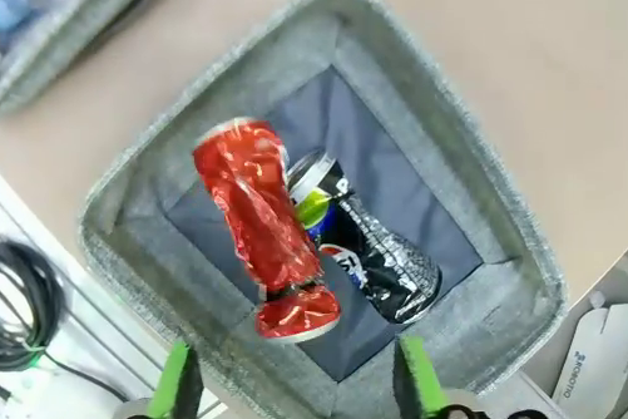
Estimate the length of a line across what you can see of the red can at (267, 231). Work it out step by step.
Real span ≈ 12.5 cm
Edges: (226, 122), (308, 338)
Span in the image = sqrt((308 - 226)^2 + (338 - 122)^2) = 231 px
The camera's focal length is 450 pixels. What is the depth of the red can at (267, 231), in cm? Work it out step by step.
Depth = focal length * real span / span in the image = 450 * 12.5 / 231 = 24.4 cm
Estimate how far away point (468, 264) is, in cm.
34.7
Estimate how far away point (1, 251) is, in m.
0.441
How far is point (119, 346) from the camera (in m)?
0.503
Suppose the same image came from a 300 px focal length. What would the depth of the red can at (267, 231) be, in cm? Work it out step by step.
Depth = focal length * real span / span in the image = 300 * 12.5 / 231 = 16.2 cm
